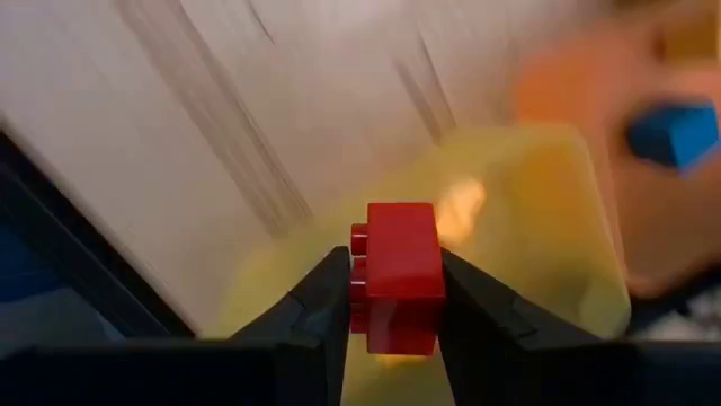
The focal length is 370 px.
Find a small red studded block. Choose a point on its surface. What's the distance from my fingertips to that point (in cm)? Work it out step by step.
Where the fingertips would meet: at (394, 265), depth ≈ 10.9 cm
Small red studded block: at (397, 276), depth ≈ 8.6 cm
Ahead = object depth - fingertip depth = 8.6 - 10.9 = -2.3 cm
Right of the fingertips ≈ -0.2 cm
Down from the fingertips ≈ -0.1 cm
Total distance = √(ahead² + right² + down²) = √((-2.3)² + (-0.2)² + (-0.1)²) = 2.3 cm
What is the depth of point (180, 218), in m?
0.187
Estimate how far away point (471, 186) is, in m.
0.182
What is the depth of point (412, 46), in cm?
18.4
